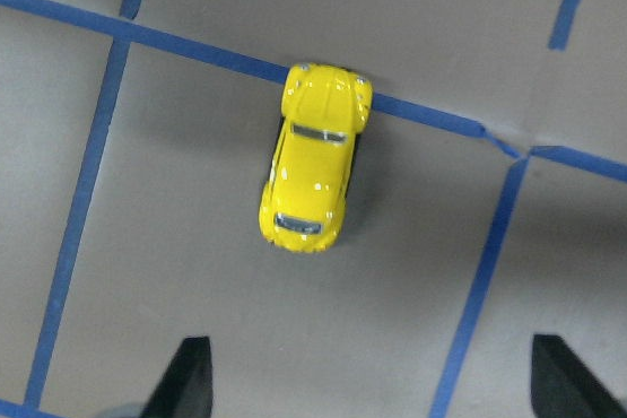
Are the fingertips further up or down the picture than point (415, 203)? down
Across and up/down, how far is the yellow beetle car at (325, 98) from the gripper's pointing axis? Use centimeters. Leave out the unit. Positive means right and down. [-1.6, -7.4]
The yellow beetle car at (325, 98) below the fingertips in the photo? no
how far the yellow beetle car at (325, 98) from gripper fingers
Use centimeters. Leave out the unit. 14.8
